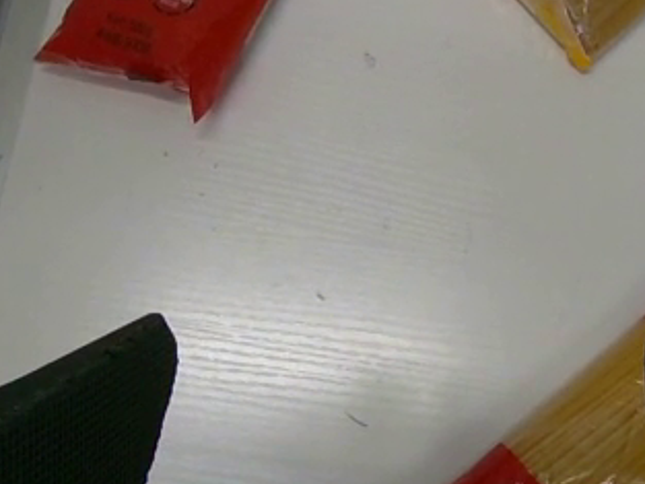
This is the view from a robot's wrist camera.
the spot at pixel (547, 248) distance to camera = 0.365 m.
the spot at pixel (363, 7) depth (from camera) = 0.393 m.
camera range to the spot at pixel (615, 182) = 0.369 m.
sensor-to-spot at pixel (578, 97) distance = 0.378 m.
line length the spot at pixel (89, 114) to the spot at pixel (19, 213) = 0.054 m.
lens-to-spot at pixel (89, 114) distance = 0.391 m.
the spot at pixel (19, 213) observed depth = 0.384 m.
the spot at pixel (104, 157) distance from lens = 0.387 m.
